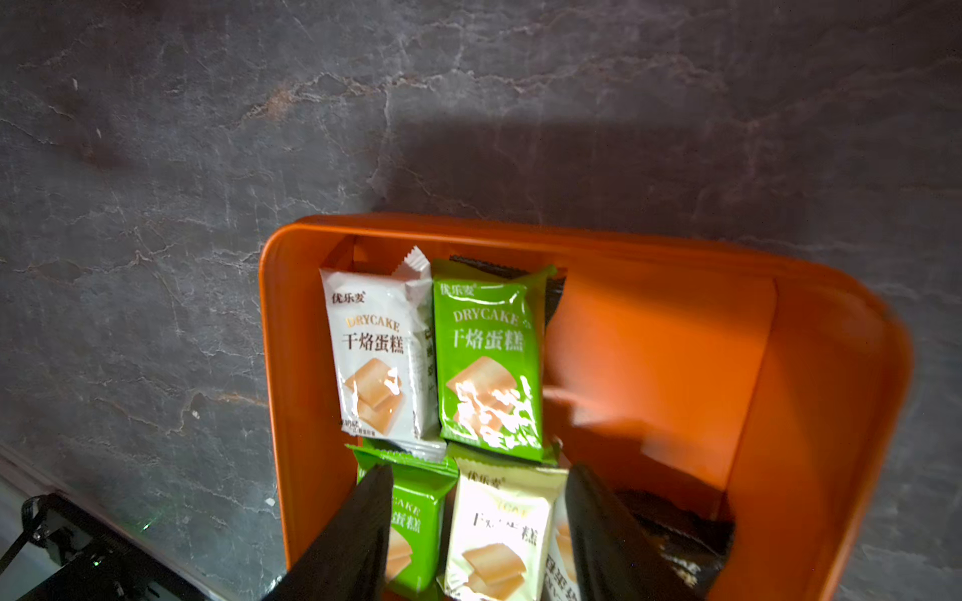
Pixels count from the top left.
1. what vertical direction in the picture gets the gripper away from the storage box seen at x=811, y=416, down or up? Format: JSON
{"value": "down"}
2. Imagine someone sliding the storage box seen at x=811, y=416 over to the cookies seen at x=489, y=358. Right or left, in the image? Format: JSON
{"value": "left"}
